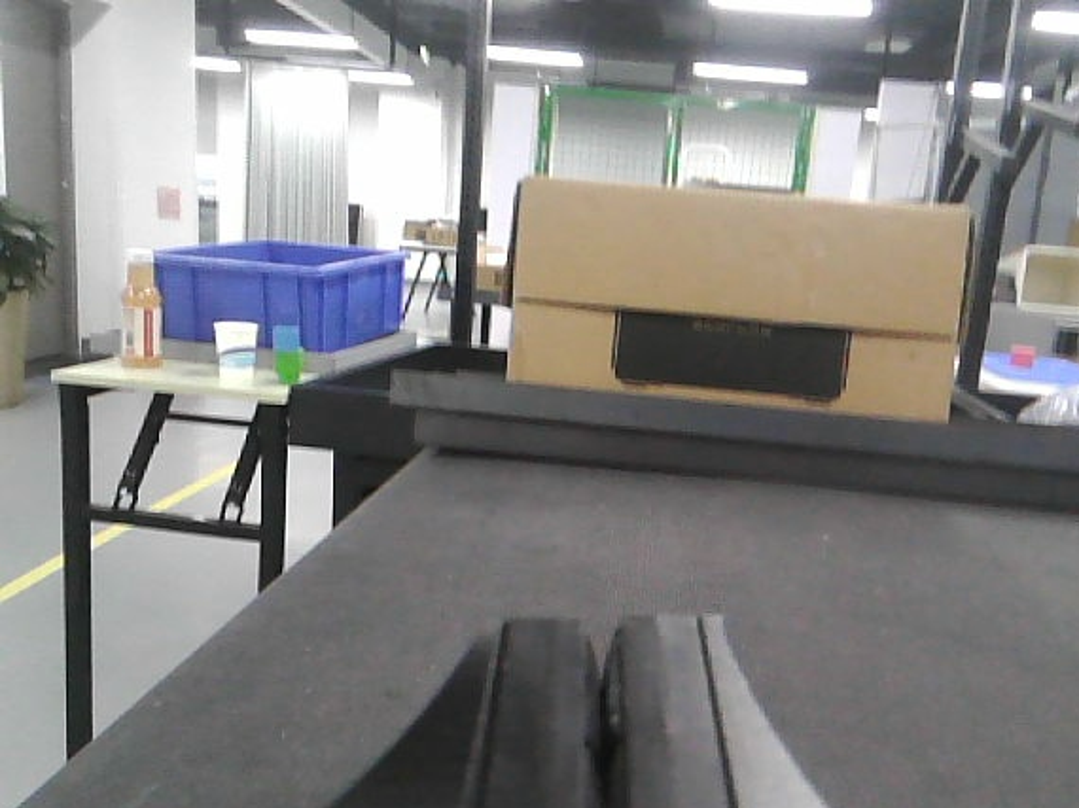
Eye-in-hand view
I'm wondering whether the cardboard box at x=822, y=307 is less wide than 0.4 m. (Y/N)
Y
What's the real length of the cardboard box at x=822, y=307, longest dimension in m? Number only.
0.47
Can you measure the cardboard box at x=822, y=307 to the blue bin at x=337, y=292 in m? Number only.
0.82
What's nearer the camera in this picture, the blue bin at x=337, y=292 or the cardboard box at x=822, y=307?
cardboard box
